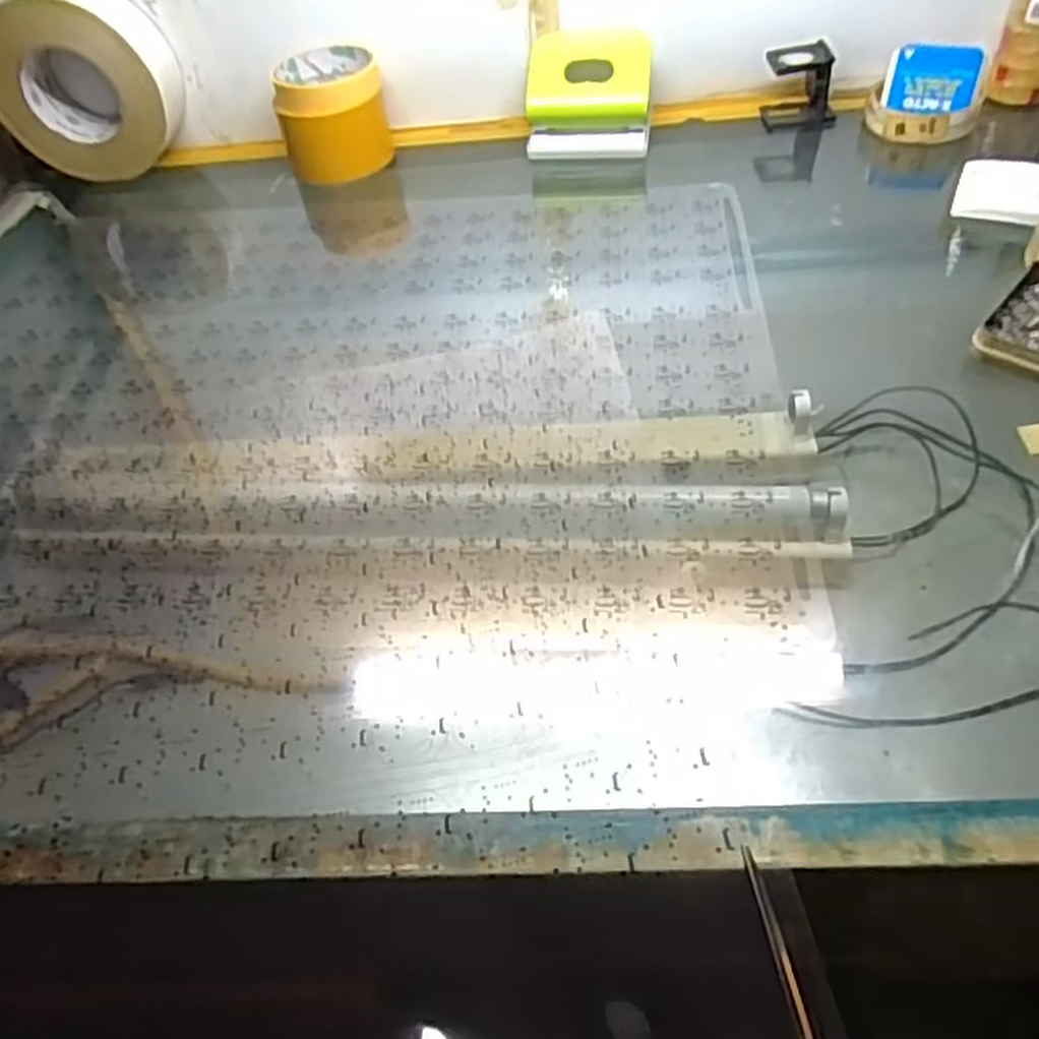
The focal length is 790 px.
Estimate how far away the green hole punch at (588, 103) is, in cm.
64.5
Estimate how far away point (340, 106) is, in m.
0.626
